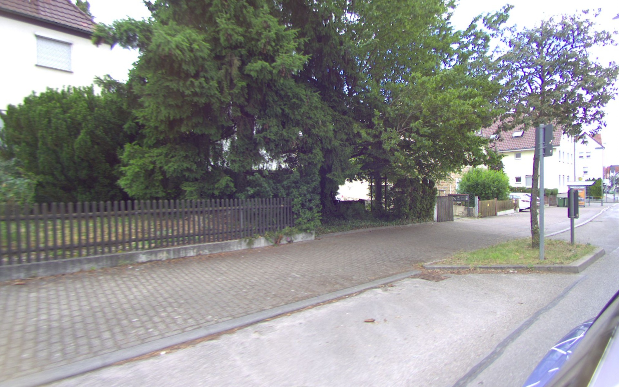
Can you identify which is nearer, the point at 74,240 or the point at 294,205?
the point at 74,240

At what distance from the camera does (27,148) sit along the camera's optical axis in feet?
26.7

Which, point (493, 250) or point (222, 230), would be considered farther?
point (493, 250)

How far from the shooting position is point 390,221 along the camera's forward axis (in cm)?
1241

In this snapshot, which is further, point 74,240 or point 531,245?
point 531,245

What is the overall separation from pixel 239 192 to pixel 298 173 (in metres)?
1.69

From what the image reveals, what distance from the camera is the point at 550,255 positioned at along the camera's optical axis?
6.92m

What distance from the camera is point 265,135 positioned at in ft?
24.5

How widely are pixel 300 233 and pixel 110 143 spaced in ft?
18.5

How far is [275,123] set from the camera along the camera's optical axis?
25.7 feet

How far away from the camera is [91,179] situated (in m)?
8.68

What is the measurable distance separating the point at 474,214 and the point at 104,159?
18244 mm

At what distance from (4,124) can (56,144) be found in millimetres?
1313

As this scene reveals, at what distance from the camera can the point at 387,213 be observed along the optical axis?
1336 centimetres

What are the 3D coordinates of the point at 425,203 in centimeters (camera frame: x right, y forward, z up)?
(504, 1344, -53)

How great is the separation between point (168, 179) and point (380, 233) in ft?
21.7

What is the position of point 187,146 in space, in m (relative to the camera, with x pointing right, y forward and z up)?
(-2.94, 8.01, 1.03)

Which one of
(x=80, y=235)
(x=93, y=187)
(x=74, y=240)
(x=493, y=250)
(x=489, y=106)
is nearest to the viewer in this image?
(x=80, y=235)

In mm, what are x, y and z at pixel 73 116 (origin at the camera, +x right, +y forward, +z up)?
(-5873, 8106, 1785)

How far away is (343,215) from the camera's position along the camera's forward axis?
11659 mm

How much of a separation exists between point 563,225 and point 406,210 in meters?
8.33

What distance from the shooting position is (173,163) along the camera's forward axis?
301 inches

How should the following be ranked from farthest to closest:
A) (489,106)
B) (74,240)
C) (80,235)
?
(489,106) → (74,240) → (80,235)
